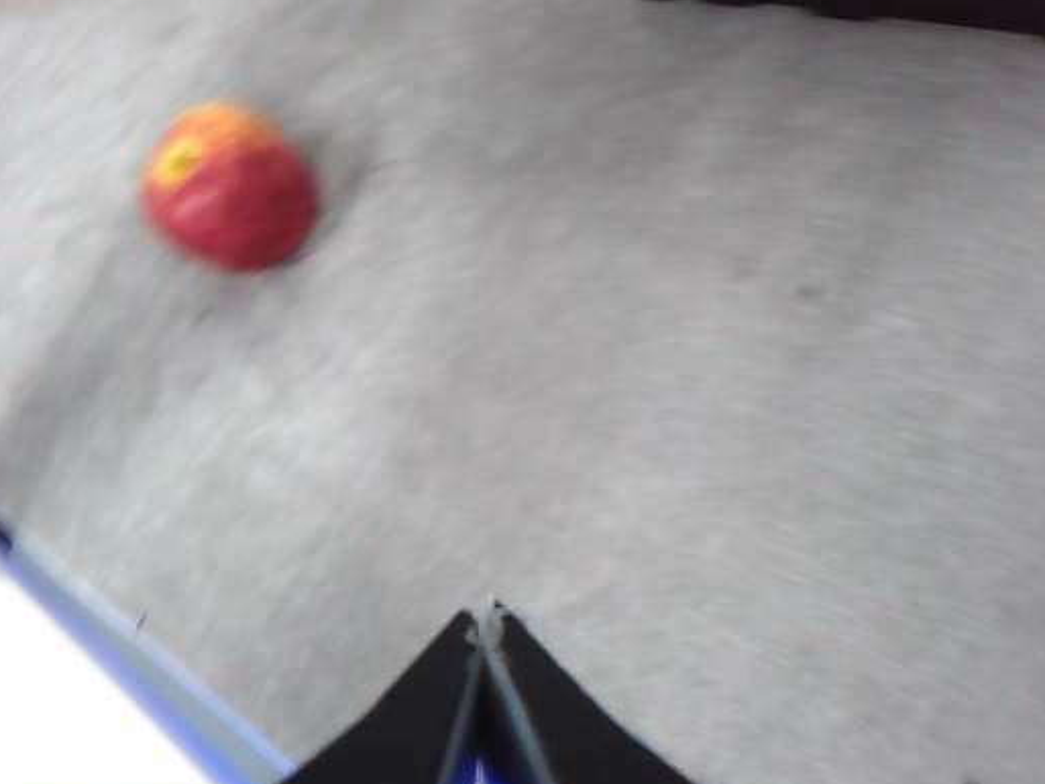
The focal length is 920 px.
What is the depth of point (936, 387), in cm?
29.9
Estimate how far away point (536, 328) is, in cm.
37.6
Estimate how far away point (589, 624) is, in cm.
33.3
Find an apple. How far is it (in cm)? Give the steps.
Location: (229, 184)
Endpoints: (191, 257), (271, 124)
Span in pixels = sqrt((271 - 191)^2 + (257 - 124)^2) = 155 px
Real span: about 7.1 cm
Depth = focal length * real span / span in pixels = 920 * 7.1 / 155 = 42.1 cm
